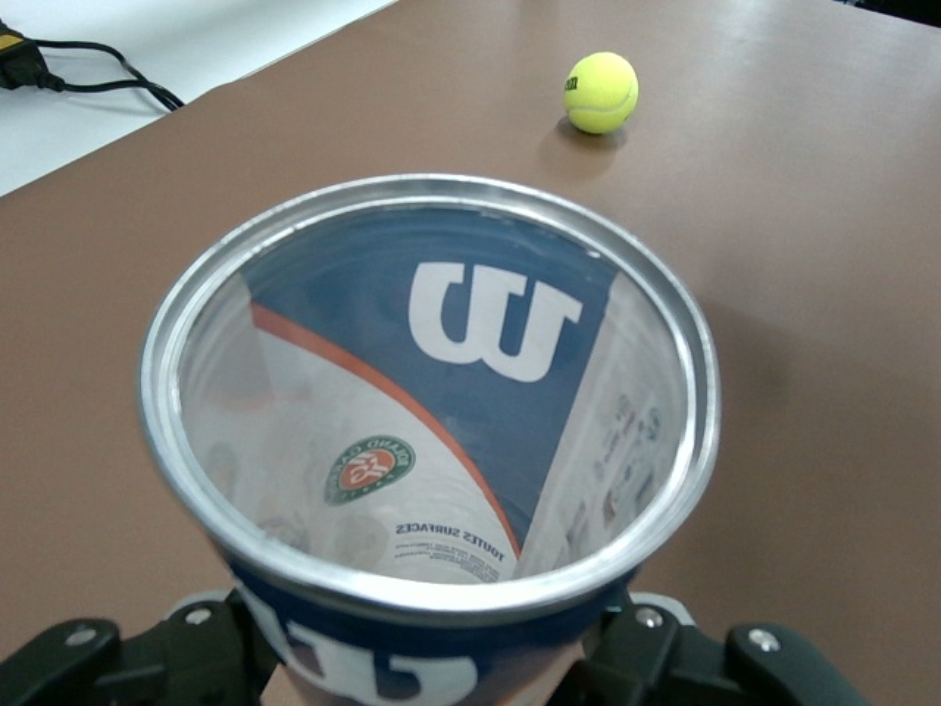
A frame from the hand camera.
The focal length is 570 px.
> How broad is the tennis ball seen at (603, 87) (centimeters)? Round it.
The tennis ball seen at (603, 87): about 6cm.
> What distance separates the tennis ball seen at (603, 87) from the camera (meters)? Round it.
Depth: 0.48m.
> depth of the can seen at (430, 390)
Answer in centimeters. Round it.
Depth: 16cm.
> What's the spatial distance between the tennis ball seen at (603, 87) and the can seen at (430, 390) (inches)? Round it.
My estimate is 17in.
